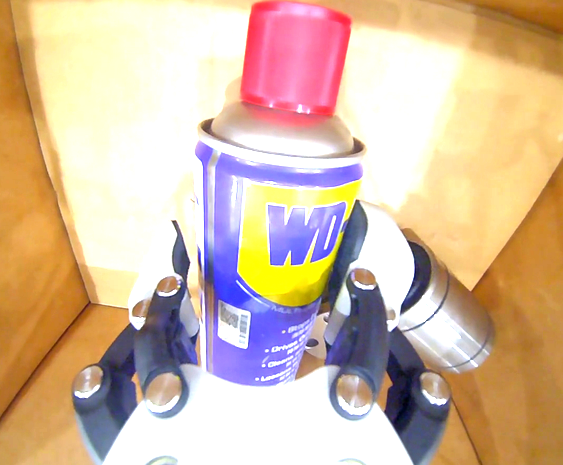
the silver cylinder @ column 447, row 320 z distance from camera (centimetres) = 12.4
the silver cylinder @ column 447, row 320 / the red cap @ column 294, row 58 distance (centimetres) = 13.2
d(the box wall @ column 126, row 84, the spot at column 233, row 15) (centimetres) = 6.0
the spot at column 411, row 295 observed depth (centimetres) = 12.2
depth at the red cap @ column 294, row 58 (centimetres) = 6.8
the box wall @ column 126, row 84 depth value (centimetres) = 11.0
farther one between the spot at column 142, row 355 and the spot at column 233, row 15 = spot at column 233, row 15
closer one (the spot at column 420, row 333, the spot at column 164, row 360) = spot at column 164, row 360
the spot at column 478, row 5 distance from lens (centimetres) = 9.3
